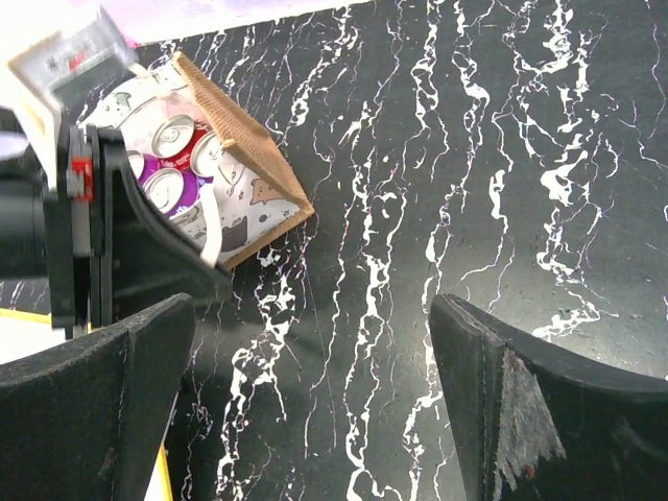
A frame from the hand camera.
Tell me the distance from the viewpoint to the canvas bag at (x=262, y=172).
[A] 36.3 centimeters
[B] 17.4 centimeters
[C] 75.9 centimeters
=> A
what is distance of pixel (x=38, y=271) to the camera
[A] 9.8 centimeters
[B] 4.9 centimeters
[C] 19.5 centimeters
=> C
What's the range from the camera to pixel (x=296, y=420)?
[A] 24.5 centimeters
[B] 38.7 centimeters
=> B
